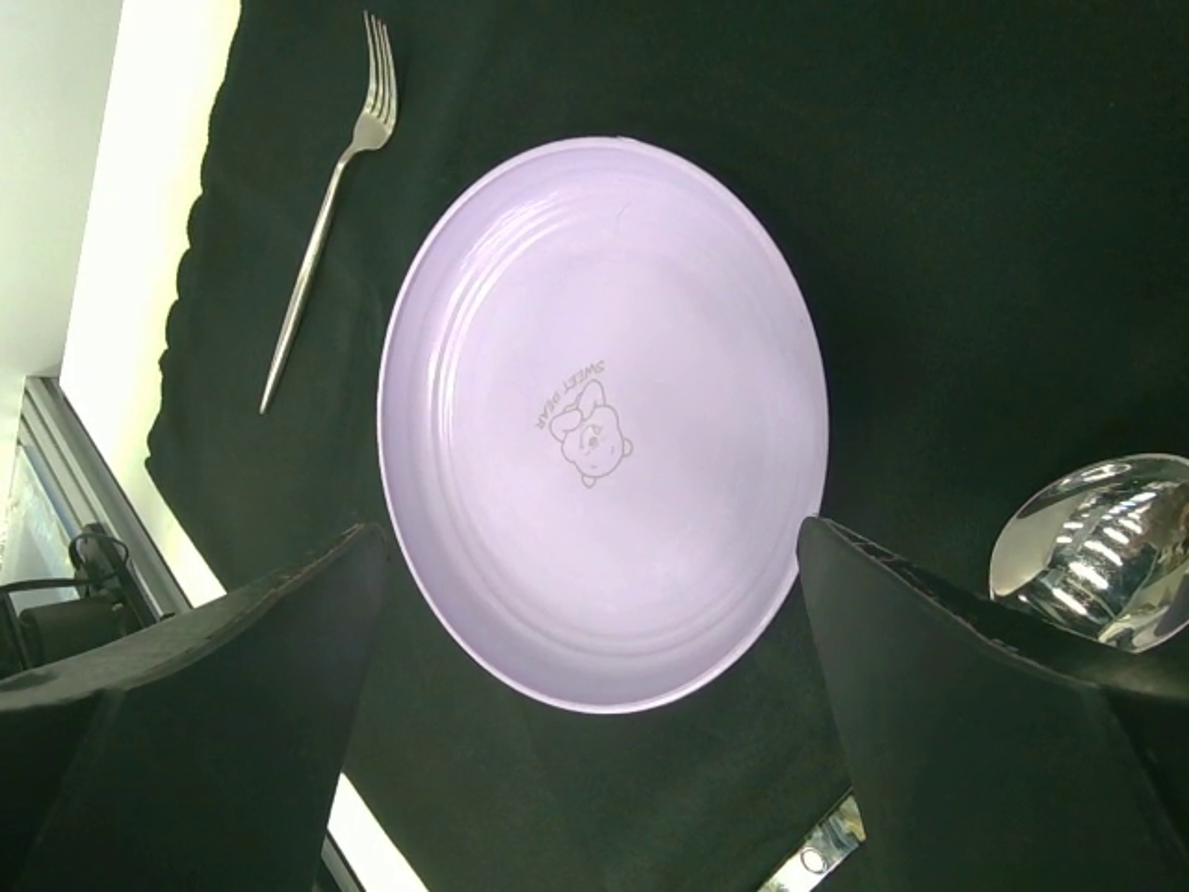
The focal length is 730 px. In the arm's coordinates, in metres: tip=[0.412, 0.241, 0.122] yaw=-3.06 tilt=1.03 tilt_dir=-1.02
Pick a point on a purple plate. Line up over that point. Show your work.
Purple plate: at (604, 385)
Where the gripper would land: (772, 510)
Offset right in the picture ≈ -0.068 m
Offset up in the picture ≈ 0.042 m
Picture right, in the arm's axes = (cos(yaw), sin(yaw)) = (cos(-3.06), sin(-3.06)) = (-0.997, -0.082)
Picture up, in the arm's axes = (-sin(yaw), cos(yaw)) = (0.082, -0.997)
Move = offset right · picture right + offset up · picture up = -0.068 · (-0.997, -0.082) + 0.042 · (0.082, -0.997) = (0.071, -0.036) m
Goal = tip + move = (0.412, 0.241) + (0.071, -0.036) = (0.483, 0.205) m
Length of the move = √(0.071² + (-0.036)²) = 0.080 m
Already lined up (within 0.02 m)? 0.080 ≥ 0.02, so no
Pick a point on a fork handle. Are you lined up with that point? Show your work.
Fork handle: at (337, 177)
Where the gripper would land: (772, 510)
Offset right in the picture ≈ -0.232 m
Offset up in the picture ≈ 0.154 m
Picture right, in the arm's axes = (cos(yaw), sin(yaw)) = (cos(-3.06), sin(-3.06)) = (-0.997, -0.082)
Picture up, in the arm's axes = (-sin(yaw), cos(yaw)) = (0.082, -0.997)
Move = offset right · picture right + offset up · picture up = -0.232 · (-0.997, -0.082) + 0.154 · (0.082, -0.997) = (0.244, -0.135) m
Goal = tip + move = (0.412, 0.241) + (0.244, -0.135) = (0.656, 0.106) m
Length of the move = √(0.244² + (-0.135)²) = 0.279 m
Lined up (within 0.02 m)? 0.279 ≥ 0.02, so no
